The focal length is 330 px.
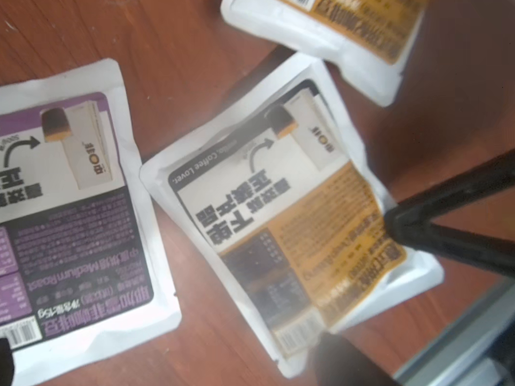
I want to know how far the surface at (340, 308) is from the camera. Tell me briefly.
Looks like 21.4 cm.
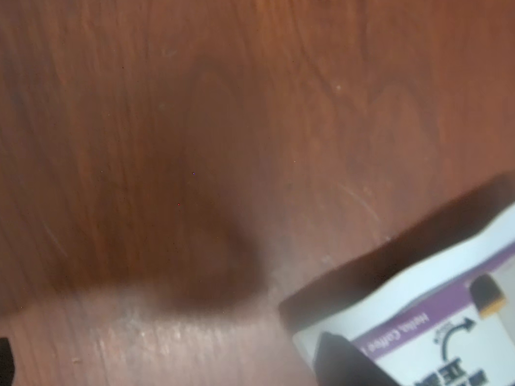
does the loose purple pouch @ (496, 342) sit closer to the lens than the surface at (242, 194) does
No
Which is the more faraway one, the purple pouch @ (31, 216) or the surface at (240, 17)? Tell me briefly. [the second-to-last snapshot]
Farther: the surface at (240, 17)
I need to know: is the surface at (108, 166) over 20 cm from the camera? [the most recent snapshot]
No
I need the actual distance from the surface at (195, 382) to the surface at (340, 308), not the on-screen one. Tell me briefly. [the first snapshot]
~9.1 cm
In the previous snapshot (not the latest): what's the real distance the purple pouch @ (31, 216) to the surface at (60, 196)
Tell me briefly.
approx 1.5 cm
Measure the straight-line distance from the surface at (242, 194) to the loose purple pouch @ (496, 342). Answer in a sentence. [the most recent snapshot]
It comes to 11.0 cm.
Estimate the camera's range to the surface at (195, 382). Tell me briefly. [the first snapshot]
Approximately 18.7 cm.
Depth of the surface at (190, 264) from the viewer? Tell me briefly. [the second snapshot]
About 11.6 cm.
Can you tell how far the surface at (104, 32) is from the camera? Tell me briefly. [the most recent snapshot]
About 9.2 cm.
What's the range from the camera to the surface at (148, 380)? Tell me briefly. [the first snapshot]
Depth: 17.4 cm.
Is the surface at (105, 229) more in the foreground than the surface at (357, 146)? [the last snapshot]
Yes
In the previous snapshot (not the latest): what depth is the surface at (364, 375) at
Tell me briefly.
Somewhere near 9.0 cm.
